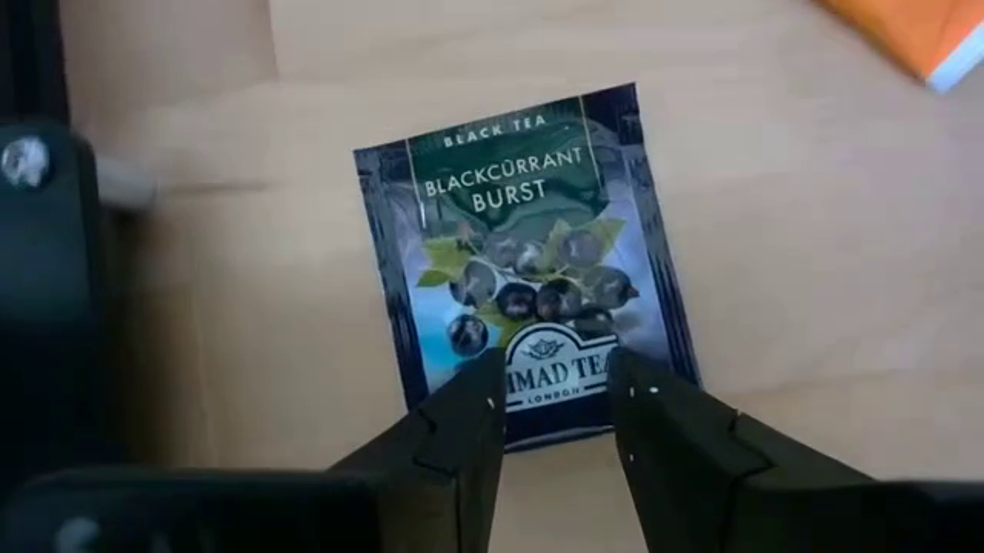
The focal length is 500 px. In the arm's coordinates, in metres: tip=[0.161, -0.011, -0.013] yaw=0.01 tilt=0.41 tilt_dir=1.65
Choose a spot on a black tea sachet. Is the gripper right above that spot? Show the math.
Black tea sachet: at (523, 245)
Going straight down, the gripper lands at: (542, 369)
Error right in the picture ≈ -0.004 m
Error up in the picture ≈ 0.027 m
Picture right, in the arm's axes = (cos(yaw), sin(yaw)) = (cos(0.01), sin(0.01)) = (1.000, 0.010)
Picture up, in the arm's axes = (-sin(yaw), cos(yaw)) = (-0.010, 1.000)
Move = error right · picture right + error up · picture up = -0.004 · (1.000, 0.010) + 0.027 · (-0.010, 1.000) = (-0.004, 0.027) m
Target = tip + move = (0.161, -0.011) + (-0.004, 0.027) = (0.157, 0.016) m
Length of the move = √((-0.004)² + 0.027²) = 0.027 m
Lined up (within 0.02 m)? 0.027 ≥ 0.02, so no
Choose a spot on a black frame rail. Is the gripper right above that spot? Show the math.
Black frame rail: at (45, 231)
Going straight down, the gripper lands at: (542, 369)
Error right in the picture ≈ -0.100 m
Error up in the picture ≈ 0.029 m
Picture right, in the arm's axes = (cos(yaw), sin(yaw)) = (cos(0.01), sin(0.01)) = (1.000, 0.010)
Picture up, in the arm's axes = (-sin(yaw), cos(yaw)) = (-0.010, 1.000)
Move = error right · picture right + error up · picture up = -0.100 · (1.000, 0.010) + 0.029 · (-0.010, 1.000) = (-0.100, 0.028) m
Target = tip + move = (0.161, -0.011) + (-0.100, 0.028) = (0.061, 0.017) m
Length of the move = √((-0.100)² + 0.028²) = 0.104 m
Lined up (within 0.02 m)? 0.104 ≥ 0.02, so no
